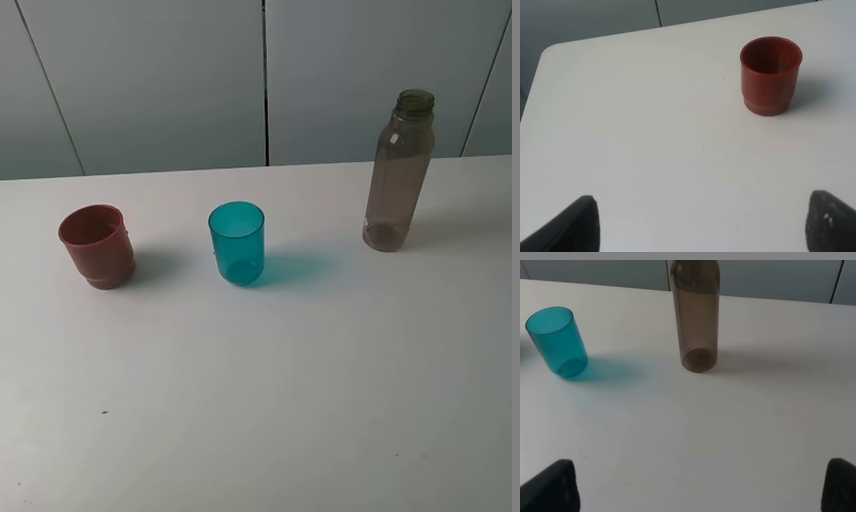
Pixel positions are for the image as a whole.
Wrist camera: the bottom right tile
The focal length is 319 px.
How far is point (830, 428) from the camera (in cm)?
42.3
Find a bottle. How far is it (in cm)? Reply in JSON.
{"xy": [695, 315], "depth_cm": 42.9}
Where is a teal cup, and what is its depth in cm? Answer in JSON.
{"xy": [557, 340], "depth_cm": 46.2}
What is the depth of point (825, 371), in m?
0.495
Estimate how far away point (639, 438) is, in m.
0.432
